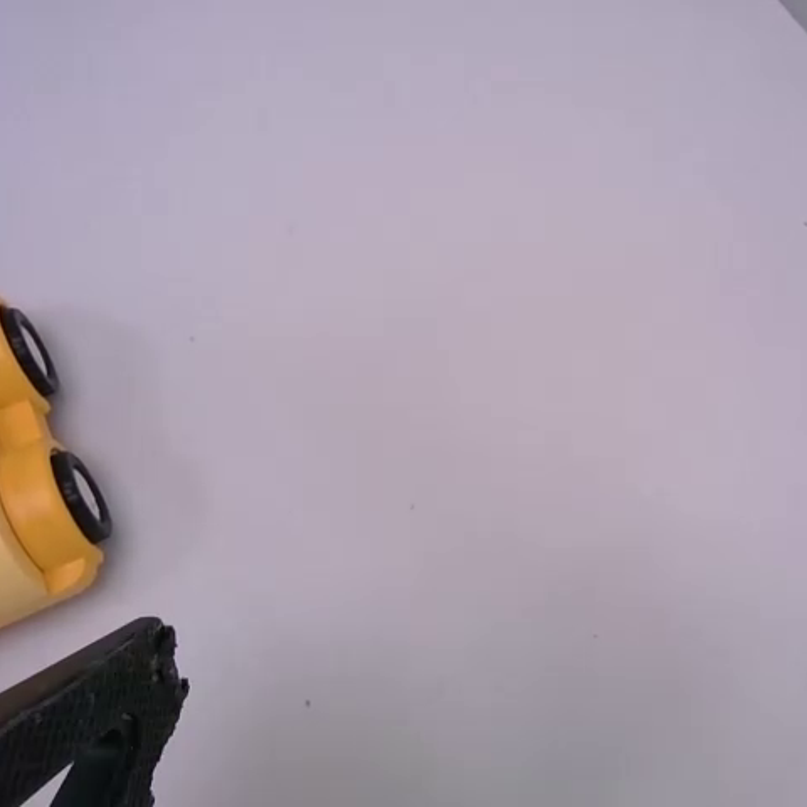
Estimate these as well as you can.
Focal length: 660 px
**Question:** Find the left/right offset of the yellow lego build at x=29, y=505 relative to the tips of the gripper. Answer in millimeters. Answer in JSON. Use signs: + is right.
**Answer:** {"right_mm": -112}

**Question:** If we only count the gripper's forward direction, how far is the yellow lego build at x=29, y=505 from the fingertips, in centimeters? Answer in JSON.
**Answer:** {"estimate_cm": 6.0}

